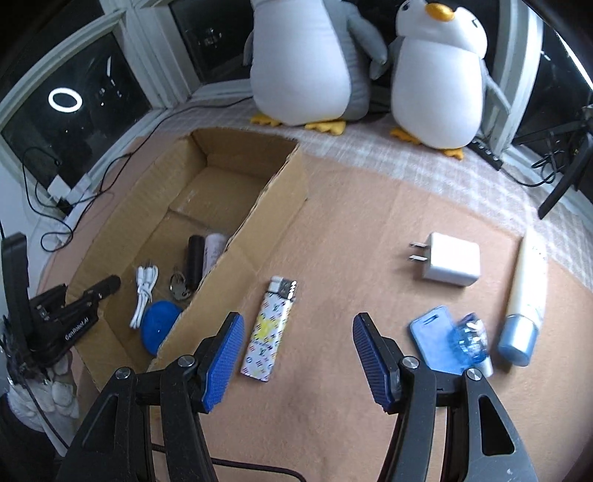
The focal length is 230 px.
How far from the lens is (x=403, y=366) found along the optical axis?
0.231ft

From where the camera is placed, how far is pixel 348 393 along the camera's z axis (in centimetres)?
14.2

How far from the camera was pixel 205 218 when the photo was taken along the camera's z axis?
0.748ft

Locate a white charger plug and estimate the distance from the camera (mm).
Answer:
[450,263], 149 mm

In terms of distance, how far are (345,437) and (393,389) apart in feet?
0.35

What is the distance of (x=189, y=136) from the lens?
229mm

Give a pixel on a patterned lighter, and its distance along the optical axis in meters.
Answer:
(269,330), 0.163 meters

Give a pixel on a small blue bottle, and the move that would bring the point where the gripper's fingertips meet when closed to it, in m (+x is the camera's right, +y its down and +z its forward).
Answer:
(473, 341), offset (0.130, 0.027, -0.004)

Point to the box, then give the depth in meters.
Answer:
(237, 252), 0.147 meters

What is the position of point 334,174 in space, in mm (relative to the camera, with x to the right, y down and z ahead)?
(41, -91, 236)

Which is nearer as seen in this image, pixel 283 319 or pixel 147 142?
pixel 283 319

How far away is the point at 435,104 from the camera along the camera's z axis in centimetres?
17.6

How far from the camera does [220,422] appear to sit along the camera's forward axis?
0.14 metres

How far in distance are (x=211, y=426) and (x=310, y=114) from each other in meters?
0.36

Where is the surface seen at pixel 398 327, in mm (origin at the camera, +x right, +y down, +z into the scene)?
(77, 54, 158)

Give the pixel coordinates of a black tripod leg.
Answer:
(563,178)

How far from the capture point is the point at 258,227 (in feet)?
0.52

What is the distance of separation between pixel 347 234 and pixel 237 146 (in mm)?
151

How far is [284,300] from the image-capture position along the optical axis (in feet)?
0.57

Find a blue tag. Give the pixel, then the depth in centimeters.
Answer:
(436,339), 14.3 centimeters

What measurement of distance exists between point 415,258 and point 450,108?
0.18 metres

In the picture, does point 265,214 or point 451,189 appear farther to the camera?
point 451,189

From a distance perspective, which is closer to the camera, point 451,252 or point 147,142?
point 451,252
